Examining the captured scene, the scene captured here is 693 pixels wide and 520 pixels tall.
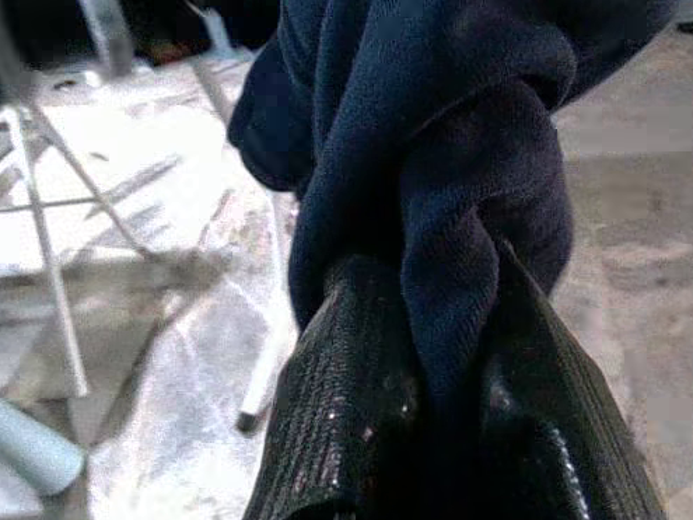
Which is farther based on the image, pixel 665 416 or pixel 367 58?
pixel 665 416

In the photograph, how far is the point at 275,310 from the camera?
1155 mm

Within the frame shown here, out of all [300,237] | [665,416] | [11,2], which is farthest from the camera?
[665,416]

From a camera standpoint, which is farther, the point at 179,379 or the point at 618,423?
the point at 179,379

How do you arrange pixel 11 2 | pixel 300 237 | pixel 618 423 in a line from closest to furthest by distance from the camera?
pixel 618 423 → pixel 300 237 → pixel 11 2

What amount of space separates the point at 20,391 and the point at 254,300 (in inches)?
17.91

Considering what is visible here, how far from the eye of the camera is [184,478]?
0.937 meters

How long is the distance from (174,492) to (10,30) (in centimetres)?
87.0

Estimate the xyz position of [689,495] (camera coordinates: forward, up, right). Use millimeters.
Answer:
(805, -336, 490)

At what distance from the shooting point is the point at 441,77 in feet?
0.228

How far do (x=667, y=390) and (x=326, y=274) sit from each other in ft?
3.292

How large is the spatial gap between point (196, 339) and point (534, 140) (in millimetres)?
1114

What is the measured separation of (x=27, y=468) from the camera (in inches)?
35.39

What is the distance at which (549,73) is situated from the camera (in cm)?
7.7

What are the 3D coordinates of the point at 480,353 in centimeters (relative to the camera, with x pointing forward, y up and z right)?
(6.3, -1.0, 1.5)

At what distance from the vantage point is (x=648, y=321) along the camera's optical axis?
100.9 cm

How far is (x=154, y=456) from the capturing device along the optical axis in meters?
0.971

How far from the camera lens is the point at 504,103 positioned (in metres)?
0.073

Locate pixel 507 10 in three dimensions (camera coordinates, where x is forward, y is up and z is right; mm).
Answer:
(71, 32, 21)

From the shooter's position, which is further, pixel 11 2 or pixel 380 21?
pixel 11 2

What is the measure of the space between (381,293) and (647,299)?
1.126 metres

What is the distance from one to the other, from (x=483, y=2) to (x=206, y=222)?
1373 millimetres

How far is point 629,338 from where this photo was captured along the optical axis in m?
0.992
